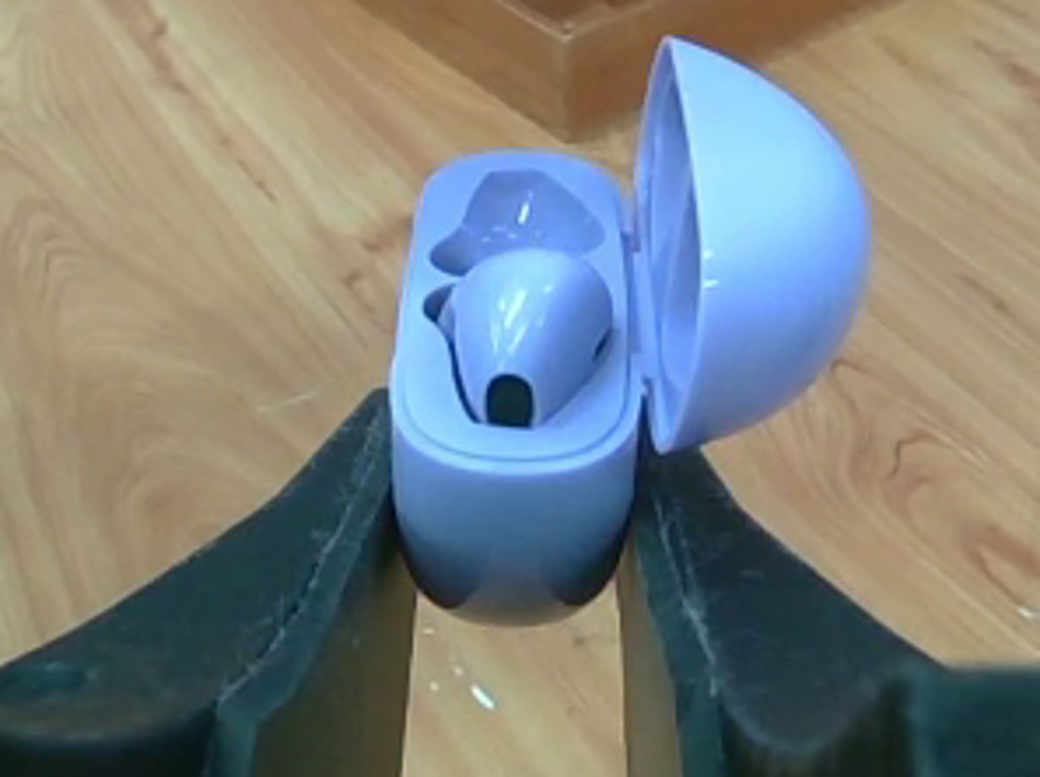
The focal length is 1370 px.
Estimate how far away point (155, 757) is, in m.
0.053
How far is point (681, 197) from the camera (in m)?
0.114
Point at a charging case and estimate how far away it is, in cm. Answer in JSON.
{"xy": [737, 250], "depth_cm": 10.1}
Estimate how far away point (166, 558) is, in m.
0.395
